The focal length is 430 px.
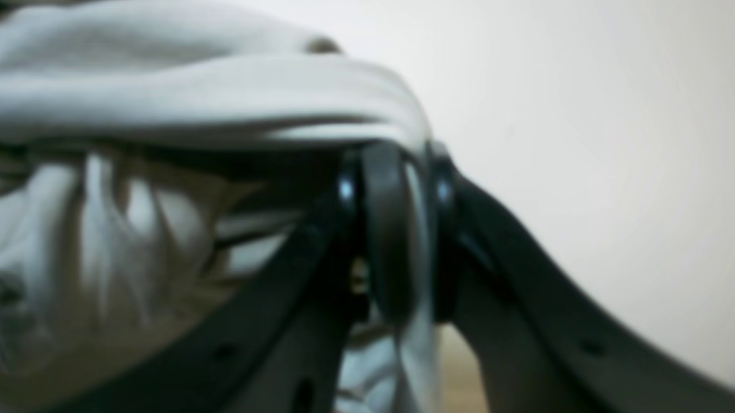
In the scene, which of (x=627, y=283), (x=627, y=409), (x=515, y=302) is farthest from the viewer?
(x=627, y=283)

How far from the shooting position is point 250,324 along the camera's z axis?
6.6 cm

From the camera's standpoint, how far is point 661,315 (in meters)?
0.276

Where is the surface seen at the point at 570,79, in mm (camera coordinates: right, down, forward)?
(142, -89, 289)

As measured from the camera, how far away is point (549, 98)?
0.943 feet

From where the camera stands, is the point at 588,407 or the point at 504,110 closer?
the point at 588,407

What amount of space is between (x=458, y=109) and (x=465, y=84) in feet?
0.059

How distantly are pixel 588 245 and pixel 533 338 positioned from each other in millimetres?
253

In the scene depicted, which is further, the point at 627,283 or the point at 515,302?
the point at 627,283

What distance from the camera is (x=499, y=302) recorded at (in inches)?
2.89

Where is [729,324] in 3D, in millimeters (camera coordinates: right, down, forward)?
(252, 83, 275)

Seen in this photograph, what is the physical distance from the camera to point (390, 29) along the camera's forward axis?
0.290 m

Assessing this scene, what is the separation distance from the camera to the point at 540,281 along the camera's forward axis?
0.224 feet

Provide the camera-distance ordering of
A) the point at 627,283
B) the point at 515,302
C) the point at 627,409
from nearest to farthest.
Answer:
the point at 627,409
the point at 515,302
the point at 627,283

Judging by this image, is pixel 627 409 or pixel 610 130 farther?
pixel 610 130

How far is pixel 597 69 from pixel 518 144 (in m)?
0.082

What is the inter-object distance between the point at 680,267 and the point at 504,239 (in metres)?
0.278

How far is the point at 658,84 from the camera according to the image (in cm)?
28.9

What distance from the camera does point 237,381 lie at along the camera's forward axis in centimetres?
5.5

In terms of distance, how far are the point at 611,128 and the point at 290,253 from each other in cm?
28.2

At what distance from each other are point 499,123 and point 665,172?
0.124m

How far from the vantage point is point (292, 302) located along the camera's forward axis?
0.228 feet

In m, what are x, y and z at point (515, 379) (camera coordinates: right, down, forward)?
(0.025, 0.029, 0.070)
